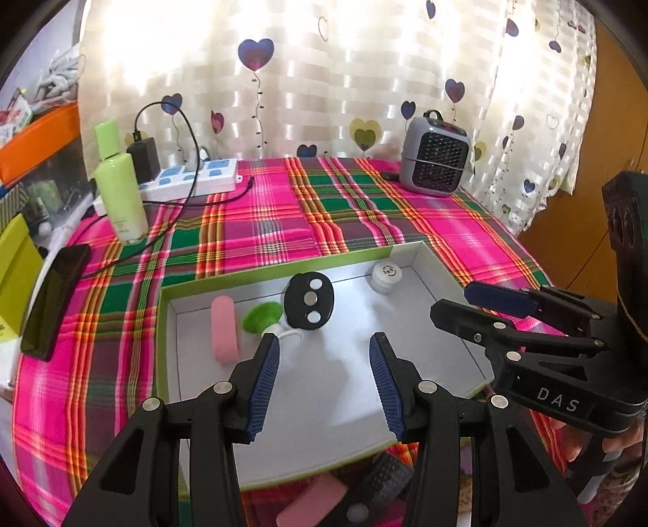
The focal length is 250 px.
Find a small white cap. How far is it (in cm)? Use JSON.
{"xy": [385, 275], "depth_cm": 21.7}
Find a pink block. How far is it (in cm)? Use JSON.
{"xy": [223, 317], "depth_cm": 16.5}
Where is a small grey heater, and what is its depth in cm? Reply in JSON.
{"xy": [435, 158], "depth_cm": 33.6}
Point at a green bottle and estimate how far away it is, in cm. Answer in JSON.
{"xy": [136, 222], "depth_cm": 22.6}
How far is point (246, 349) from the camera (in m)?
0.175
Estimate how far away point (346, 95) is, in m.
0.402
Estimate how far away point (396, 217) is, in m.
0.325
